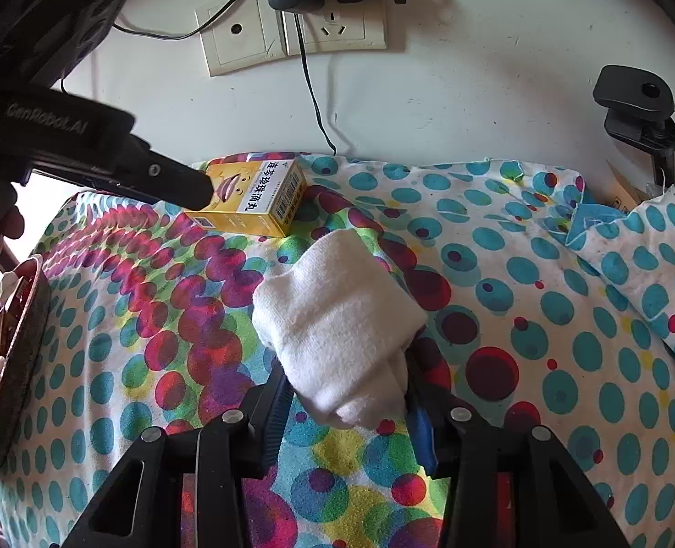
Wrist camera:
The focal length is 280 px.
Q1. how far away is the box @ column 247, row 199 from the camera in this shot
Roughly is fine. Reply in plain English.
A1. Somewhere near 18 cm.

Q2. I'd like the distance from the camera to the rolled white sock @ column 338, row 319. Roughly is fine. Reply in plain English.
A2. I'd say 9 cm.

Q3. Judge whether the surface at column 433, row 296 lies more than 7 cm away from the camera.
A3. yes

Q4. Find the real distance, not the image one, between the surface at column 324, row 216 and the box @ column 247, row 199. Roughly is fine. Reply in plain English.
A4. About 6 cm.

